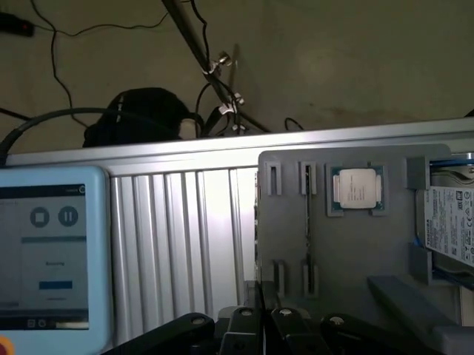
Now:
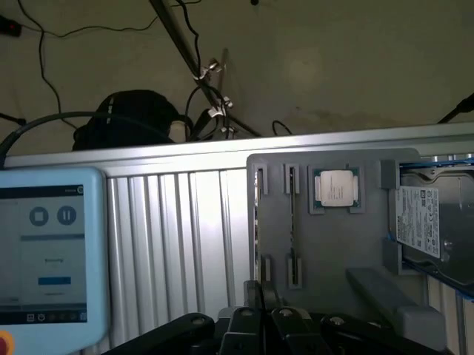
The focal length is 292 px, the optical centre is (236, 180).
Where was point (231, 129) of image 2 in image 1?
[242, 127]
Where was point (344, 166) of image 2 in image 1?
[365, 164]
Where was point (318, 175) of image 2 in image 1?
[337, 174]
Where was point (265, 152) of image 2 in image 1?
[279, 149]
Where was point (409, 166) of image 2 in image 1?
[440, 163]
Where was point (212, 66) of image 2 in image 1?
[222, 60]
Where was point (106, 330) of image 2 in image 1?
[109, 338]
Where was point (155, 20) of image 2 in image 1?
[166, 17]
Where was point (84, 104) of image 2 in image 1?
[95, 103]
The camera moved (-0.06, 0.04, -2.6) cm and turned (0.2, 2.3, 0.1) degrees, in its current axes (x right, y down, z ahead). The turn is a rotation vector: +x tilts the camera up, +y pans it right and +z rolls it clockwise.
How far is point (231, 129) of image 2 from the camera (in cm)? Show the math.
In image 1: (242, 127)
Lens distortion: small
Corrected for the turn = (242, 127) rotated by (-0.2, -2.3, -0.1) degrees = (230, 128)
Disparity in x = 230 - 231 = -1 px, too small to triangulate
Depth by eye ≈ 88.2 cm
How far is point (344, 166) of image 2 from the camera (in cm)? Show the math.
In image 1: (365, 164)
Lens distortion: small
Corrected for the turn = (365, 164) rotated by (-0.2, -2.3, -0.1) degrees = (351, 165)
Disparity in x = 351 - 344 = 7 px, too small to triangulate
Depth by eye ≈ 34.8 cm
